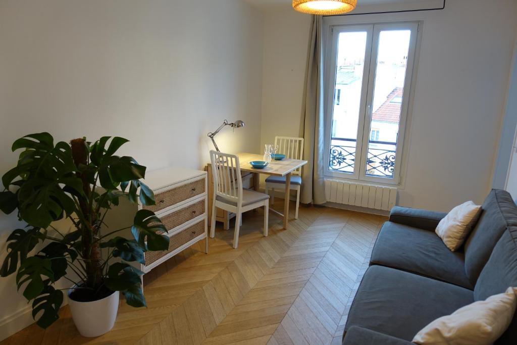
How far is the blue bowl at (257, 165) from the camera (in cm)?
348.8
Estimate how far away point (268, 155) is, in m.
3.70
